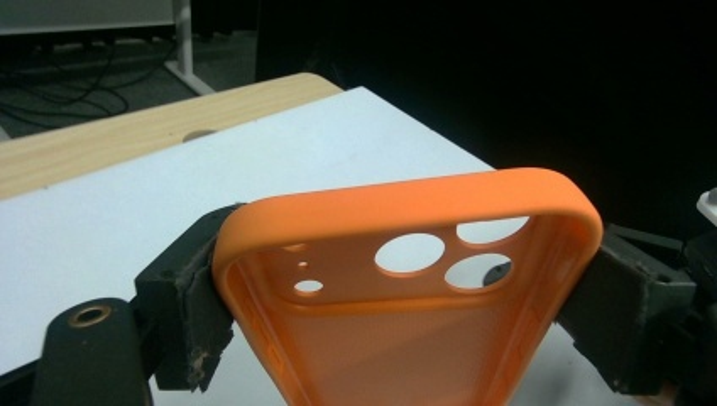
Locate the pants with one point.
Not in the image.
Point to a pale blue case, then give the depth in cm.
No pale blue case in this image.
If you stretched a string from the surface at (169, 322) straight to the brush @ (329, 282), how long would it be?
No brush in this image.
